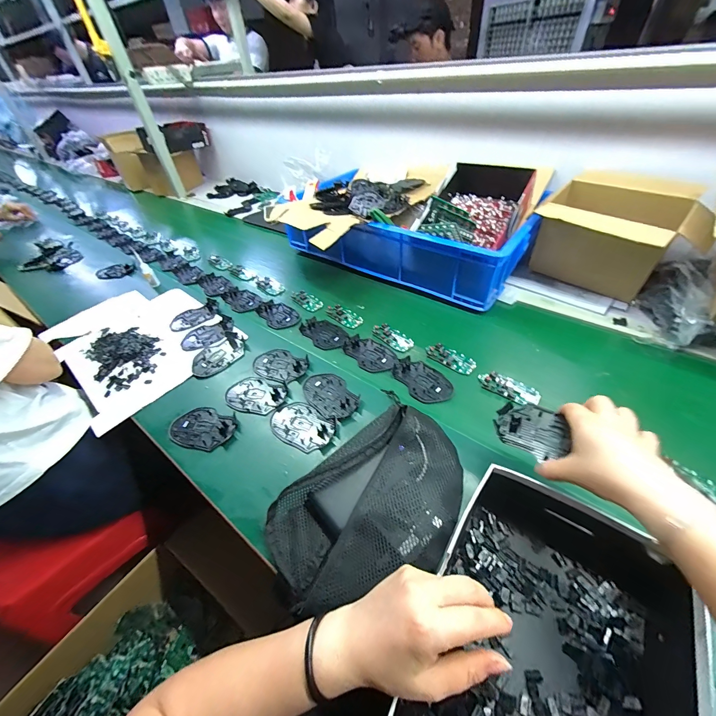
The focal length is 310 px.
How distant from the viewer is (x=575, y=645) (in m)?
0.311

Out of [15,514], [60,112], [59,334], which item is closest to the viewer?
[15,514]

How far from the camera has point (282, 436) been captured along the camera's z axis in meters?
0.508

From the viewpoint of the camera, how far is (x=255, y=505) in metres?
0.443

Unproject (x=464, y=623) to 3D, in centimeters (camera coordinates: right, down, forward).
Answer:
(7.6, 19.0, 22.4)

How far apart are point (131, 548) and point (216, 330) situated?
0.516 m

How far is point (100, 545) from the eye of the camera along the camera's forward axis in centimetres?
64.6

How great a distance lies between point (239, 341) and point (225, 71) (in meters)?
1.432

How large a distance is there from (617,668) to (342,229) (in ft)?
2.514

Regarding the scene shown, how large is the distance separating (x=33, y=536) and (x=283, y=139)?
1.462m

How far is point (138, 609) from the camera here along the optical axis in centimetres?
69.3

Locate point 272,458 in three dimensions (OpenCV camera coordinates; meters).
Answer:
(-0.132, 0.155, 0.484)

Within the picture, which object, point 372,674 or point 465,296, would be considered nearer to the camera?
point 372,674

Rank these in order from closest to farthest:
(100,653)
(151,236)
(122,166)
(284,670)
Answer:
(284,670) → (100,653) → (151,236) → (122,166)

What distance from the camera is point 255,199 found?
4.380 feet

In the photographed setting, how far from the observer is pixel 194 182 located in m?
1.486

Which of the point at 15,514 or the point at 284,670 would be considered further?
the point at 15,514

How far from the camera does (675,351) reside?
583 mm

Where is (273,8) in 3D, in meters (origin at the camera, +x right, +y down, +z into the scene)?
(-0.372, -1.529, 1.373)

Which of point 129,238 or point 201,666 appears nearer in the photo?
point 201,666

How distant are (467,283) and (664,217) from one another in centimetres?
39.7

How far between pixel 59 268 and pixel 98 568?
853mm

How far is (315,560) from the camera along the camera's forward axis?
0.378 metres
